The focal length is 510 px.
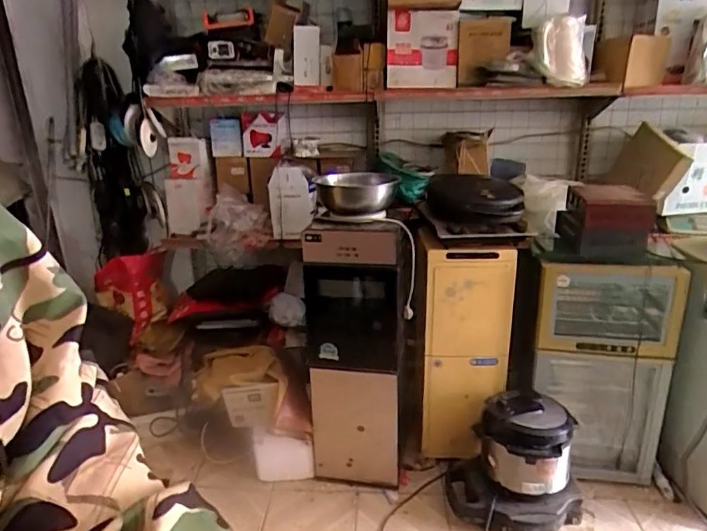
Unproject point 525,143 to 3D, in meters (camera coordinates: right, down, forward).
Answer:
(0.646, -0.457, 1.911)

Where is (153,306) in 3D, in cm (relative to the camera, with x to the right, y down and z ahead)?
(-86.1, 17.6, 219.0)

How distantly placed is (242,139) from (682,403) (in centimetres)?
187.5

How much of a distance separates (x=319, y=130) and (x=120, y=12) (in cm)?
101.5

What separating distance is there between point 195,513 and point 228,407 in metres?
1.599

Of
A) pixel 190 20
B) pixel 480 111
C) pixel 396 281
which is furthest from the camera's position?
pixel 190 20

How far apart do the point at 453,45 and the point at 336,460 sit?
4.617 ft

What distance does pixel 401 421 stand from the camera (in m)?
2.005

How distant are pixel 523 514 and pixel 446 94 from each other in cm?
133.2

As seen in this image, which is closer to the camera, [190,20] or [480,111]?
[480,111]

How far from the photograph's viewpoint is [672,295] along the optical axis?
1566mm

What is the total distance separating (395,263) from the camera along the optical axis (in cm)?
152.3

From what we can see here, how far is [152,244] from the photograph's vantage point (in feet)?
7.757

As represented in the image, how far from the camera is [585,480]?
1818mm

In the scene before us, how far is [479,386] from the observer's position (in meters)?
1.785

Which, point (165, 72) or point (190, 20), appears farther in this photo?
point (190, 20)

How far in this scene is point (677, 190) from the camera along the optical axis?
1883mm

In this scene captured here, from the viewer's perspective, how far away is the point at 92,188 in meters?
2.347

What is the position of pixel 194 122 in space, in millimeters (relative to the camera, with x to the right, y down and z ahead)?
(-659, -592, 2100)

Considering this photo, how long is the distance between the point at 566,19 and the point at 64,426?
147.9cm

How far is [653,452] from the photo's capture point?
1794 mm

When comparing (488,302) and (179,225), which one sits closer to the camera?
(488,302)

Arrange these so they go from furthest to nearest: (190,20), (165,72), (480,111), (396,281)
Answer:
(190,20), (165,72), (480,111), (396,281)
